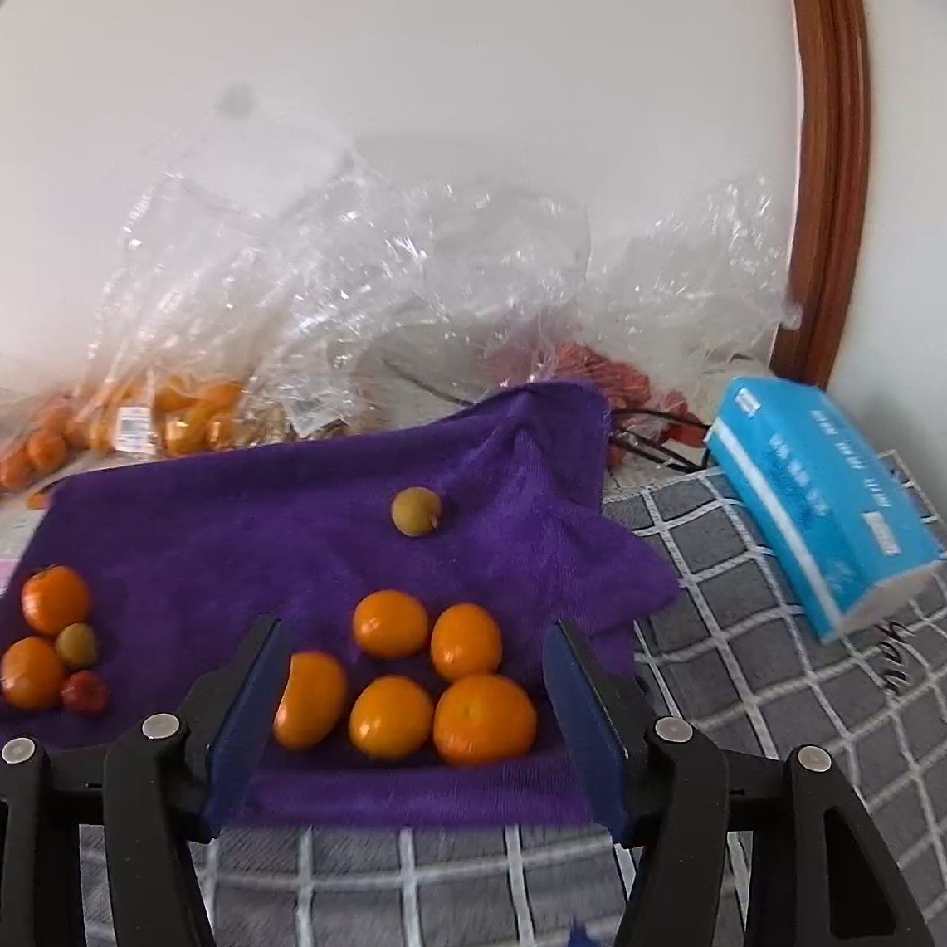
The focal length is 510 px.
[request] If the wrist camera were aimed at the blue tissue pack, which way should it pan to aim at the lone fruit at (417,511), right or left?
[reply] left
[request] After flipping this image so left swaps with right, is the blue tissue pack on the left or right?
[reply] left
